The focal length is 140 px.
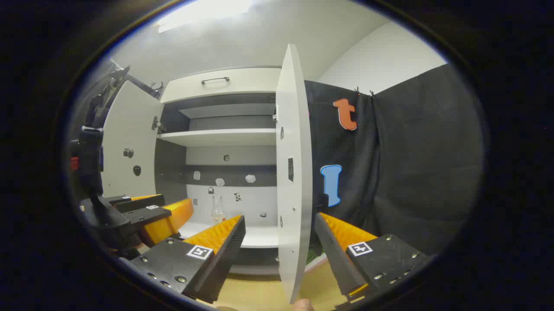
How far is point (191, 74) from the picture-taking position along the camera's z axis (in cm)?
41.6

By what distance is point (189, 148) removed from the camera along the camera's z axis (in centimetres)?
67.4

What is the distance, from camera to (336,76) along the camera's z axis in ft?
4.936

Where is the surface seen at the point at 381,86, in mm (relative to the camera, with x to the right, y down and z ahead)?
(940, -746, 825)

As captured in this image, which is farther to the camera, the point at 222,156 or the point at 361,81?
the point at 361,81

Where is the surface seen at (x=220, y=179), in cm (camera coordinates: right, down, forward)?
(-30.9, 12.5, 68.8)

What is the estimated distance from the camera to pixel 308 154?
18.2cm

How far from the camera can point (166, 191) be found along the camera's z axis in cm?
47.9

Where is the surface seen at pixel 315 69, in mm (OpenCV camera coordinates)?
(617, -1667, 1791)

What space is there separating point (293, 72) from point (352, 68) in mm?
1692

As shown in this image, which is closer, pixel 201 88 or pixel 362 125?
pixel 201 88

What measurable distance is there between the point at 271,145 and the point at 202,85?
1.600 ft

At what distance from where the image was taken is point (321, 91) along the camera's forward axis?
0.898 m

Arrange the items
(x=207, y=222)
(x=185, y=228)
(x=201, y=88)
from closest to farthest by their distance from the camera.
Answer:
1. (x=201, y=88)
2. (x=185, y=228)
3. (x=207, y=222)

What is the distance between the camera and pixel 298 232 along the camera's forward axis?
0.580 feet

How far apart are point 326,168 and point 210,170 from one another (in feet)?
2.269

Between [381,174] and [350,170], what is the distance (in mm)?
261

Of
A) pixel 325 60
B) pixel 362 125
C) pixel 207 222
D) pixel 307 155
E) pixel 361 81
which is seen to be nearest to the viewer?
pixel 307 155

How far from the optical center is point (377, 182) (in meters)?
0.811

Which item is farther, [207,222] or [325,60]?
[325,60]

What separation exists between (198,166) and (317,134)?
2.455 feet

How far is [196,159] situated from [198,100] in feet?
1.243

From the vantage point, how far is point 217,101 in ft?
1.633
